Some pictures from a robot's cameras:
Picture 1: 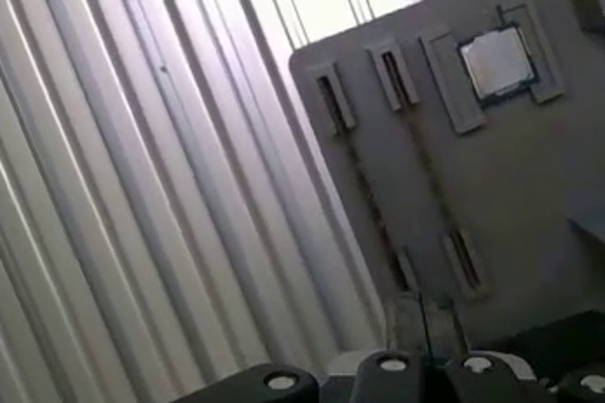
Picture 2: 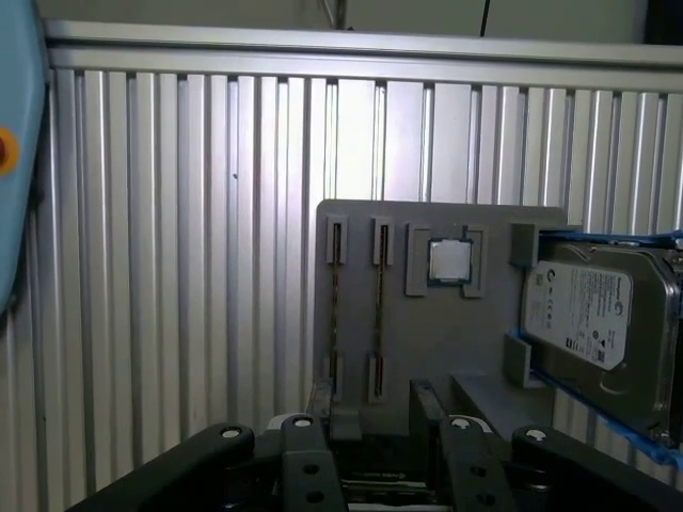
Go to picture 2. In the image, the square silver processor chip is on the right.
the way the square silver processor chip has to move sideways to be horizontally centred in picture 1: left.
